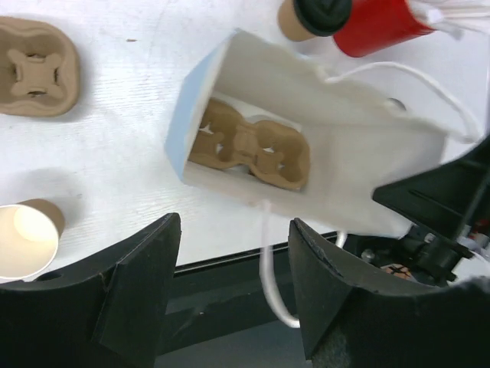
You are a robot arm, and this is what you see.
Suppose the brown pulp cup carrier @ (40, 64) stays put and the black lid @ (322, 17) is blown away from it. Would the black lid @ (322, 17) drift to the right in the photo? yes
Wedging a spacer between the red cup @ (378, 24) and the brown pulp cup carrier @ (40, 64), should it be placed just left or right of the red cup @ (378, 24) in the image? left
